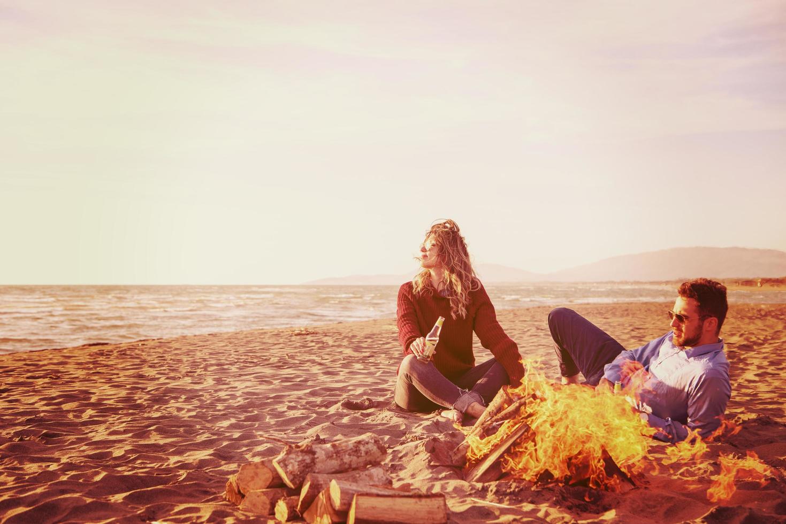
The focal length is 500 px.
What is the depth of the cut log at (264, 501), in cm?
327.5
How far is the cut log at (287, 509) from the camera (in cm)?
314.3
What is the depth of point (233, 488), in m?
3.449
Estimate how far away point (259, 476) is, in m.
3.359
